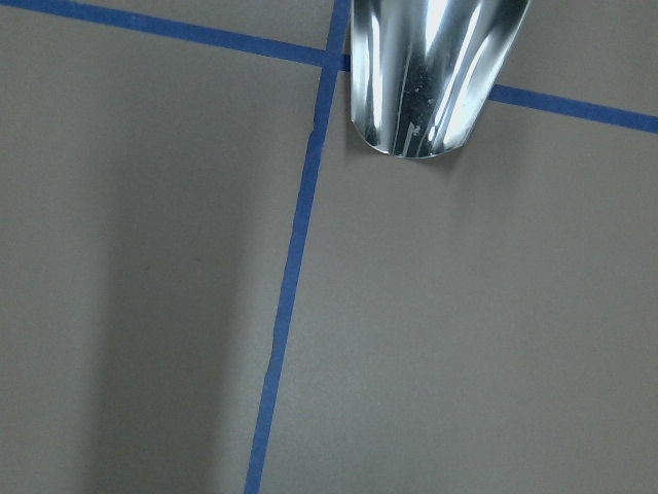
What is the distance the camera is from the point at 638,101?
295 mm

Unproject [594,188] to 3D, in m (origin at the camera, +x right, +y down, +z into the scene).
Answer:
(0.168, -0.036, 0.301)

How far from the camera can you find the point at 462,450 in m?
0.323

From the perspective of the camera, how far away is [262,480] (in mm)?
324

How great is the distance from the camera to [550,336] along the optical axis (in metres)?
0.313

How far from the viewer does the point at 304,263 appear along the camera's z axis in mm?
306

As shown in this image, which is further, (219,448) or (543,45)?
(219,448)

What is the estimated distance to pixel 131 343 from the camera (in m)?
0.312

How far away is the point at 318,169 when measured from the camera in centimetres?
29.8

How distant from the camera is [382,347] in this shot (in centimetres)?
31.4

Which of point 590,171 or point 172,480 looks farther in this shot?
point 172,480

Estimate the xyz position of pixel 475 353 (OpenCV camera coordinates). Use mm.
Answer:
(96, 71, 315)

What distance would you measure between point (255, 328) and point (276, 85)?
0.154 meters

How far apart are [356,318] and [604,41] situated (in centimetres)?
23.0

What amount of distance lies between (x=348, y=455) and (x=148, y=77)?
0.907ft

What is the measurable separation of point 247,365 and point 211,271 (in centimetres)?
6.7

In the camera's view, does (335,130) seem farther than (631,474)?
No

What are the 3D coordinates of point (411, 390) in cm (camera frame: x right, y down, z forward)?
(5.4, 9.7, 31.8)

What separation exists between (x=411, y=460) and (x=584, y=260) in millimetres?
175

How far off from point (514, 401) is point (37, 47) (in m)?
0.378

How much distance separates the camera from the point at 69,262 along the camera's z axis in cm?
30.5
